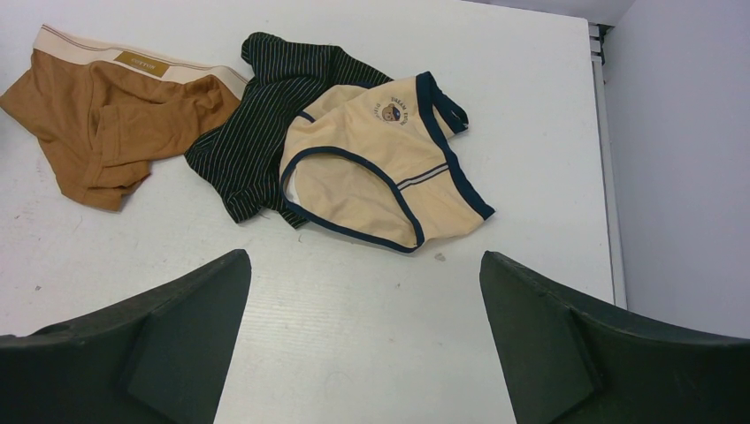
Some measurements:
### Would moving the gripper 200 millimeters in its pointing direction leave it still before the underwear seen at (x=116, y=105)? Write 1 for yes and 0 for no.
1

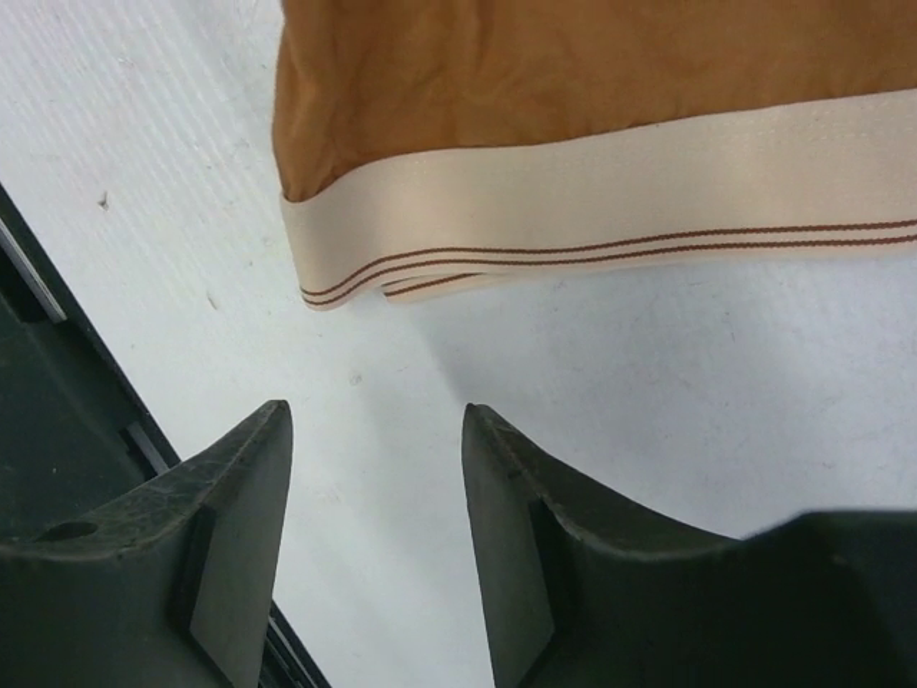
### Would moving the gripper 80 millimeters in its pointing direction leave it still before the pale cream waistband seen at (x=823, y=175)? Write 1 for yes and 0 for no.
0

